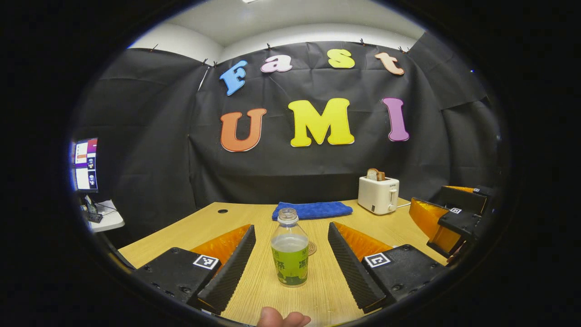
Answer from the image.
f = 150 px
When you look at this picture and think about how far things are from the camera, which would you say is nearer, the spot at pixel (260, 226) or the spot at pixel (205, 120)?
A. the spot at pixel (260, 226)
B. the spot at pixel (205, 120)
A
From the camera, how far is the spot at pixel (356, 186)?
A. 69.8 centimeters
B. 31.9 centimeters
A
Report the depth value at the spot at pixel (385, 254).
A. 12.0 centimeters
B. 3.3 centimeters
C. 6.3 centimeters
C
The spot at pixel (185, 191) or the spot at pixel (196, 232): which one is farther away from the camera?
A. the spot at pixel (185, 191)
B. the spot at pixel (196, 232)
A
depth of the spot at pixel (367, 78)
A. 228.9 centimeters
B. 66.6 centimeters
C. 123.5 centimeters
B
